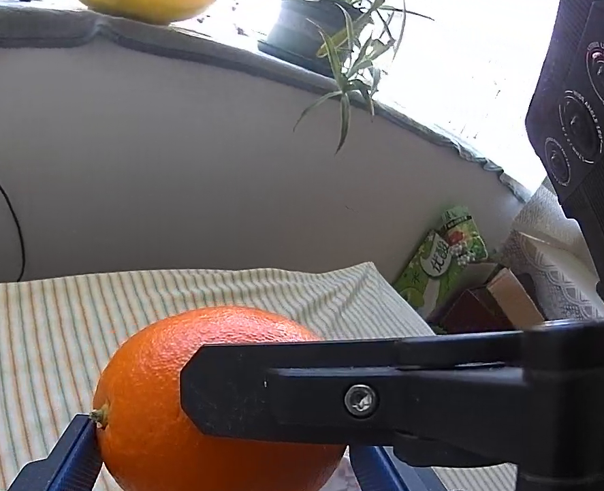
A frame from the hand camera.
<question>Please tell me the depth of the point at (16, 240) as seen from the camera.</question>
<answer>It's about 39.5 centimeters away.</answer>
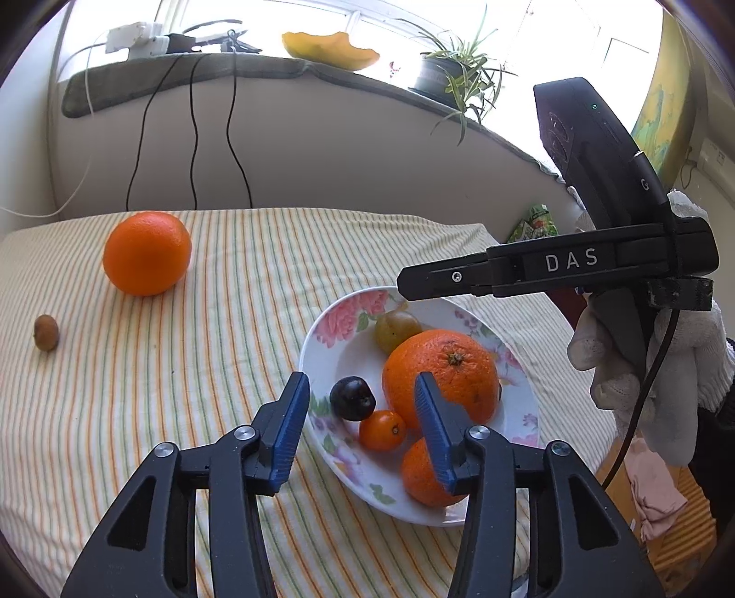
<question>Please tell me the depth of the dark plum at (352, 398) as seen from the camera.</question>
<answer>It's about 13.6 centimeters away.</answer>
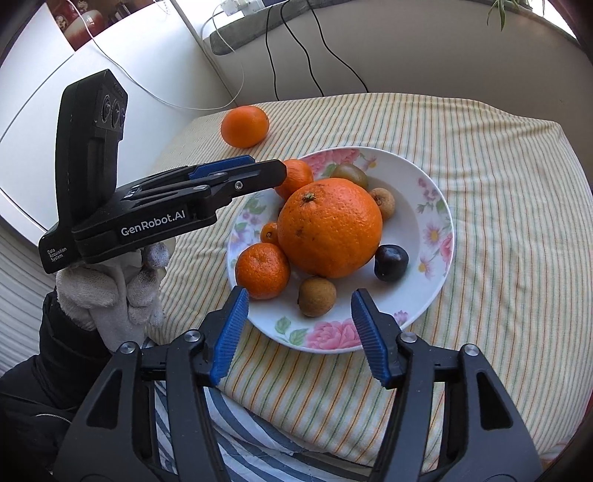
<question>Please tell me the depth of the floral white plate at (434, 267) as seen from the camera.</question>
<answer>It's about 12.9 centimeters away.</answer>
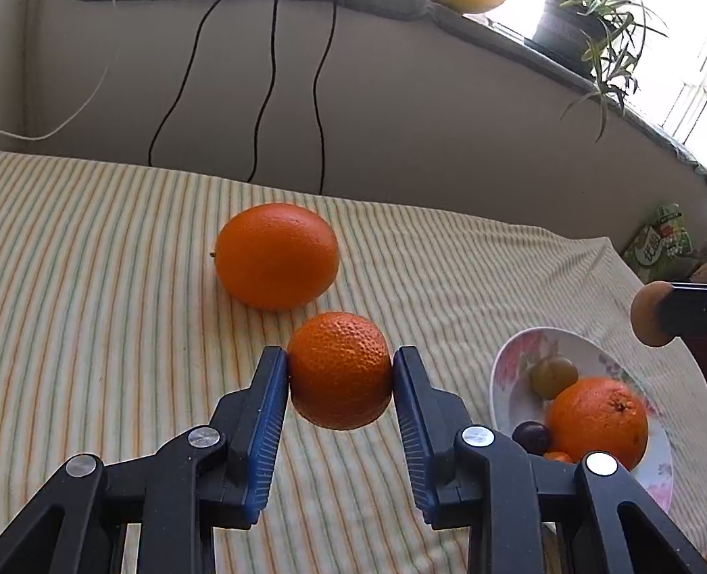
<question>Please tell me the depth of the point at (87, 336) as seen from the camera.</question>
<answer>It's about 19.3 centimeters away.</answer>
